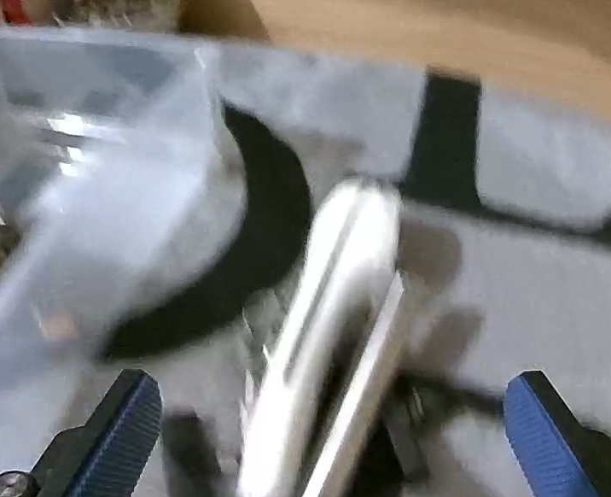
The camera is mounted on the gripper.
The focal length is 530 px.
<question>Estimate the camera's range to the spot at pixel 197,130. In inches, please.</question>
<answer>10.0</answer>
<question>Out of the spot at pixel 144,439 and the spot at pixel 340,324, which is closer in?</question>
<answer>spot at pixel 144,439</answer>
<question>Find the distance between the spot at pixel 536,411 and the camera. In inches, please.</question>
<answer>3.7</answer>
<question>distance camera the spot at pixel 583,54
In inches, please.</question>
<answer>13.8</answer>
